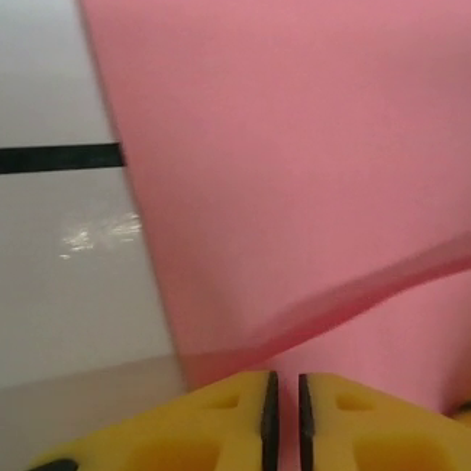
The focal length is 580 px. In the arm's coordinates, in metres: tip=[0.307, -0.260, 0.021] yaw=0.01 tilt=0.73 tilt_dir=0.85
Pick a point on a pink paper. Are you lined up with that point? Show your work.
Pink paper: pixel (292, 26)
Where the gripper would land if lowered straight down: (255, 381)
Gap right in the image ~ 0.008 m
Gap up in the image ~ 0.067 m
Image right, in the arm's axes = (cos(yaw), sin(yaw)) = (cos(0.01), sin(0.01)) = (1.000, 0.010)
Image up, in the arm's axes = (-sin(yaw), cos(yaw)) = (-0.010, 1.000)
Move = gap right * image right + gap up * image up = 0.008 * (1.000, 0.010) + 0.067 * (-0.010, 1.000) = (0.007, 0.067) m
Target = tip + move = (0.307, -0.260) + (0.007, 0.067) = (0.314, -0.193) m
Distance to move = sqrt(0.007**2 + 0.067**2) = 0.067 m
Lined up (within 0.02 m)? 0.067 >= 0.02, so no
